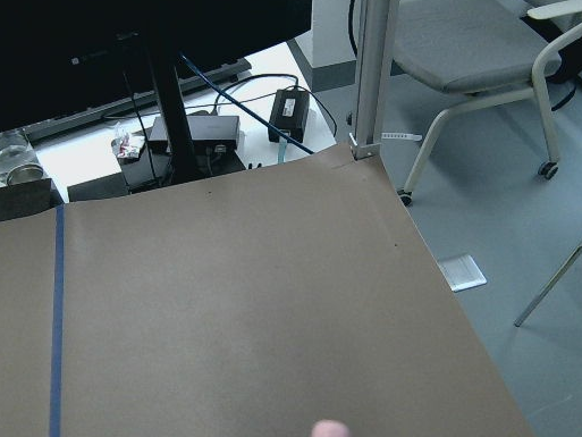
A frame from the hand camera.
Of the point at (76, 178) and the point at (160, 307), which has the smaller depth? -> the point at (160, 307)
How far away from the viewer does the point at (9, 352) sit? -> 506 millimetres
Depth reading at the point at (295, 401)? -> 468 millimetres
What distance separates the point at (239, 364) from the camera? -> 493 millimetres
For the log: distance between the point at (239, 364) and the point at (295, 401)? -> 63 millimetres
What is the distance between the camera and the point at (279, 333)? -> 515 millimetres
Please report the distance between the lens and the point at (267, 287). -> 550 millimetres
